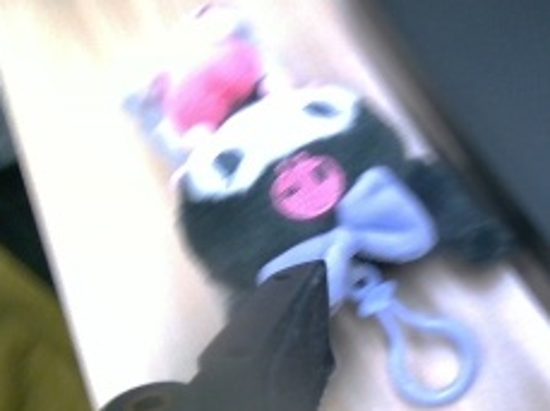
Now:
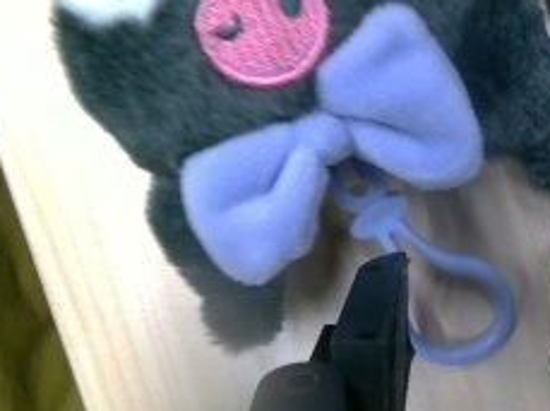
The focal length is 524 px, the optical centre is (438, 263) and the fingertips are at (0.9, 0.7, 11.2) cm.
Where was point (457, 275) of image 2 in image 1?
[431, 333]
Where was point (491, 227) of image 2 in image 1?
[446, 304]
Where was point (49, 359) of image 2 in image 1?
out of view
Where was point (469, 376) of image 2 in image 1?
out of view
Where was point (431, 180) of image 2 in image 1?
[406, 252]
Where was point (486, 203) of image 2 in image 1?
[439, 292]
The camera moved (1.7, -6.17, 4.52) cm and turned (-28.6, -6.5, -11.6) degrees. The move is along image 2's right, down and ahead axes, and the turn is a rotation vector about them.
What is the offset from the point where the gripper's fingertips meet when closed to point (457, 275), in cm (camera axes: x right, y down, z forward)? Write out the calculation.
Same point in image 1: (431, 333)
Lens distortion: small
With the camera's turn undone = (431, 333) rotated by (28.6, 6.5, 11.6) degrees = (506, 67)
Parallax in y = 67 - 275 = -208 px
Pixels from centre = 67 - 263 = -196 px
Depth = (focal length * move down - pixels from centre * move ahead) / parallax = (524 * (-6.17) - (-196) * 4.52) / (-208) = (-3233.08 - (-885.92)) / (-208) = -2347.16 / (-208) = 11.3 cm
Right of the camera = (x - centre x) * depth / focal length = (457 - 438) * 11.3 / 524 = 0.4 cm
Down from the camera = (y - centre y) * depth / focal length = (275 - 263) * 11.3 / 524 = 0.3 cm
From the fingertips = (right, down, depth) - fingertips = (0.4, 0.3, 11.3) - (0.9, 0.7, 11.2) = (-0.5, -0.4, 0.1) cm
Between the fingers? yes
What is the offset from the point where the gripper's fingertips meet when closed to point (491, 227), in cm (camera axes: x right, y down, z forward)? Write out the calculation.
Same point in image 1: (446, 304)
Lens distortion: small
With the camera's turn undone = (446, 304) rotated by (28.6, 6.5, 11.6) degrees = (530, 37)
Parallax in y = 37 - 227 = -190 px
Pixels from centre = 37 - 263 = -226 px
Depth = (focal length * move down - pixels from centre * move ahead) / parallax = (524 * (-6.17) - (-226) * 4.52) / (-190) = (-3233.08 - (-1021.52)) / (-190) = -2211.56 / (-190) = 11.6 cm
Right of the camera = (x - centre x) * depth / focal length = (491 - 438) * 11.6 / 524 = 1.2 cm
Down from the camera = (y - centre y) * depth / focal length = (227 - 263) * 11.6 / 524 = -0.8 cm
From the fingertips = (right, down, depth) - fingertips = (1.2, -0.8, 11.6) - (0.9, 0.7, 11.2) = (0.3, -1.5, 0.4) cm
Between the fingers? maybe
